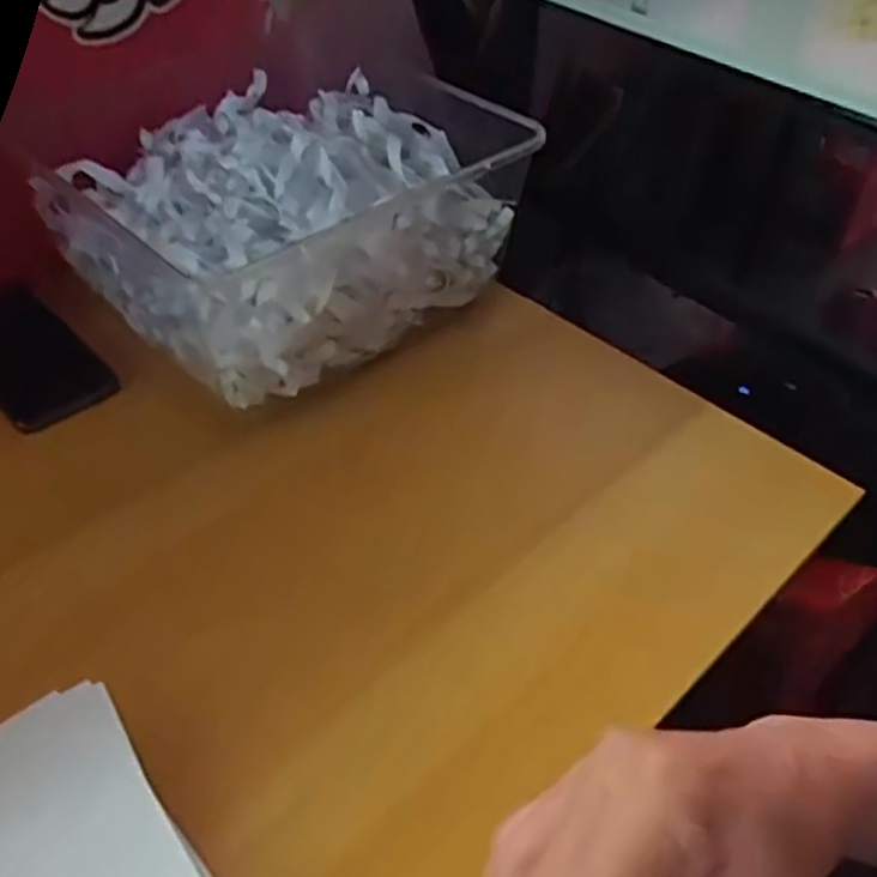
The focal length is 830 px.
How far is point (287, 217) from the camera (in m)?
0.566
